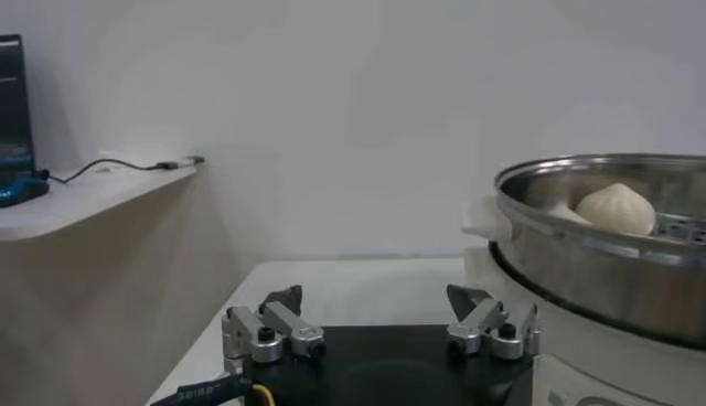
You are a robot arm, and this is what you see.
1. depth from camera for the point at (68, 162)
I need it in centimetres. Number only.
74.6
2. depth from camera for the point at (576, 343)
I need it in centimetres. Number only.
28.3
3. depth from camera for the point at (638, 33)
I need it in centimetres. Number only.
54.7
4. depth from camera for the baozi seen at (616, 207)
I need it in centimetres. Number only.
38.7
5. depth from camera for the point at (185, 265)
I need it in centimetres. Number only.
78.2
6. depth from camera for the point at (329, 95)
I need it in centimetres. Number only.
63.9
